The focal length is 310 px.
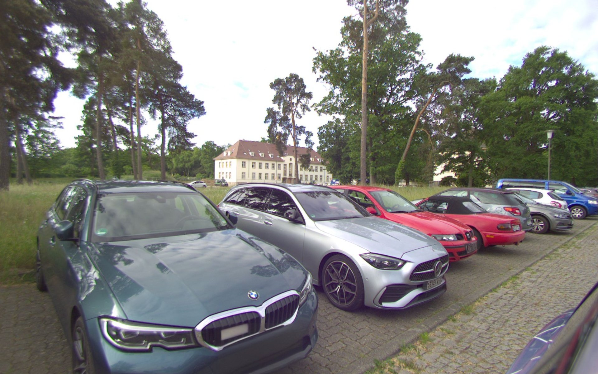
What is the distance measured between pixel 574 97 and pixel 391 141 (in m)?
36.8

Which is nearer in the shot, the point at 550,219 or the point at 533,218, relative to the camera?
the point at 533,218

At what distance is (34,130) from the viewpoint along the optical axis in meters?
77.3

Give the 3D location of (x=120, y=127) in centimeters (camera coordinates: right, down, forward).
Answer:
(-2632, -816, 4659)

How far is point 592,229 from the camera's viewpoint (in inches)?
449

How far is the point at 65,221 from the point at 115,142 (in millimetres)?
48710

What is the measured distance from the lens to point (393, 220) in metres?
5.05

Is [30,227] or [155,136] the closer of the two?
[30,227]

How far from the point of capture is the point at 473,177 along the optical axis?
54586 mm

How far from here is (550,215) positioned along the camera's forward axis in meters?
10.3

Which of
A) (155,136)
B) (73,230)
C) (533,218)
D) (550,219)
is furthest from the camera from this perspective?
(155,136)

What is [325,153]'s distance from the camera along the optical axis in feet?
242

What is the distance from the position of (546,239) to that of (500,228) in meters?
3.71

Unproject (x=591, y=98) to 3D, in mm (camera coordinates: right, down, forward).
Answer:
(53972, -14814, 56302)

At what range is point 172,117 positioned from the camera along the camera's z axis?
46252mm

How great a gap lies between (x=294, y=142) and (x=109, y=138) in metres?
30.8

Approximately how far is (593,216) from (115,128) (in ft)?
173

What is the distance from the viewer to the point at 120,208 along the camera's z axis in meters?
4.55

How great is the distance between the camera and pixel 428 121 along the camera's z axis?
1828 inches

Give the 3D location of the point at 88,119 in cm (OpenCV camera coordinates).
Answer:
(-2955, -882, 4435)

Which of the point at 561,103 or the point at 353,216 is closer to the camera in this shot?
the point at 353,216

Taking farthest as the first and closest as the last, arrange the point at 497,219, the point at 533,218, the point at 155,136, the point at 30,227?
the point at 155,136
the point at 533,218
the point at 497,219
the point at 30,227

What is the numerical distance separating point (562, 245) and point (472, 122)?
55851mm
